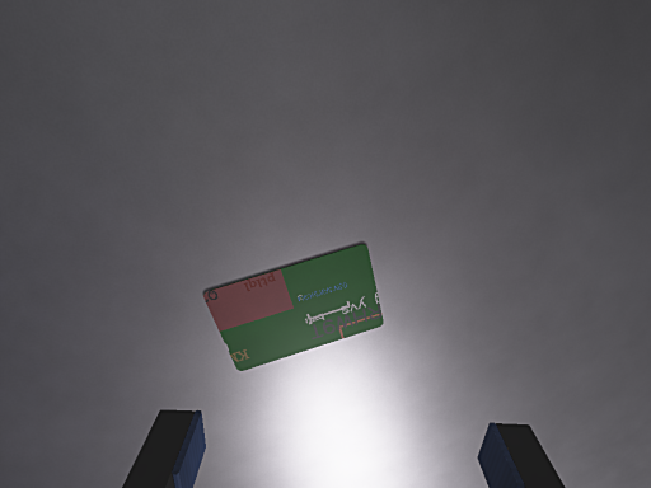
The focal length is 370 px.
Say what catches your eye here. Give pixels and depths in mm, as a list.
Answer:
- card (296, 306): 194 mm

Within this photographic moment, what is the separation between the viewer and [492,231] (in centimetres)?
20.0

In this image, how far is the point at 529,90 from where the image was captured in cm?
17.2

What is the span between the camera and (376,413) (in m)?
0.239

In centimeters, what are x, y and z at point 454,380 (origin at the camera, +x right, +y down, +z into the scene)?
(8.4, 8.9, 24.0)

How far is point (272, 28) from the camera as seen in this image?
0.143 metres

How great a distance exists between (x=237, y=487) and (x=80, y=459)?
95 mm

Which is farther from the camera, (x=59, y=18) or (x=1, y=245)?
(x=1, y=245)

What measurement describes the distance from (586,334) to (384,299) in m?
0.151

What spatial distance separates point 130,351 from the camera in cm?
18.8

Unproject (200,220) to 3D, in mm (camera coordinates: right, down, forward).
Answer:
(-57, -11, 168)

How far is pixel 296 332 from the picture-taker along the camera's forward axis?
0.201m

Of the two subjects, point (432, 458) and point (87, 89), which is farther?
point (432, 458)

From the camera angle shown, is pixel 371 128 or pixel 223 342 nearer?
pixel 371 128

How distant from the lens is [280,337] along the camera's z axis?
0.200 metres

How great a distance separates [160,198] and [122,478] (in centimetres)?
17.8

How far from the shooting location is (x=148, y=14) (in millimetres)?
134

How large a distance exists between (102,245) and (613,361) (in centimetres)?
33.1
